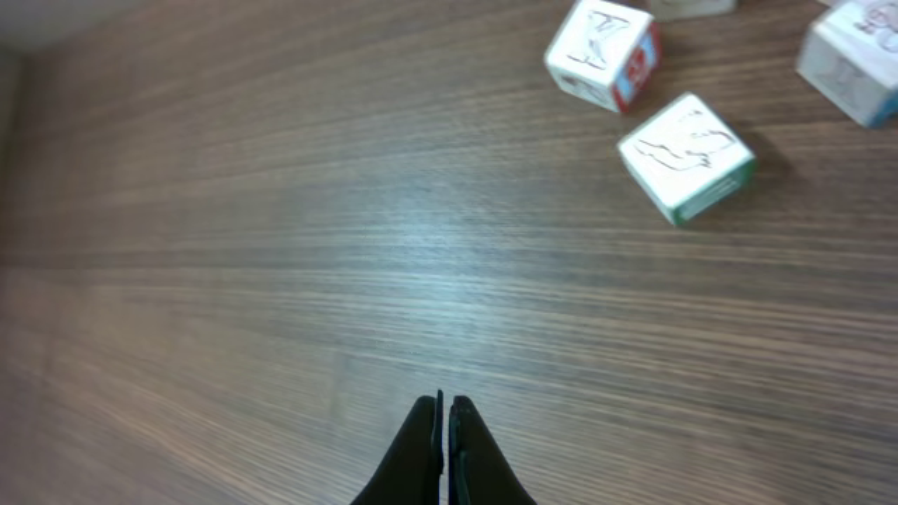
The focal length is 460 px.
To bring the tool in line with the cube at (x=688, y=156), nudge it right.
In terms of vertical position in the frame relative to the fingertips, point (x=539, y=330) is further up.
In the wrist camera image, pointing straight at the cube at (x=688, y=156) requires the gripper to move up.
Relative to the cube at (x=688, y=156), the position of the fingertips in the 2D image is lower.
